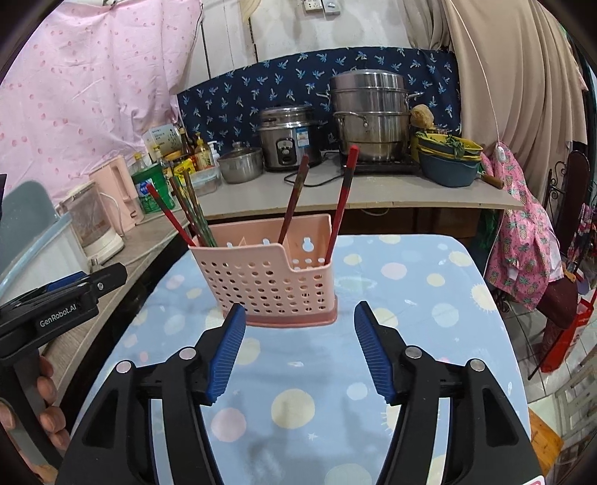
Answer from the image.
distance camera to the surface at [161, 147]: 89.9 cm
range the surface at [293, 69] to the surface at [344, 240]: 87.7 cm
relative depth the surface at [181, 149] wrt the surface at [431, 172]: 41.8 cm
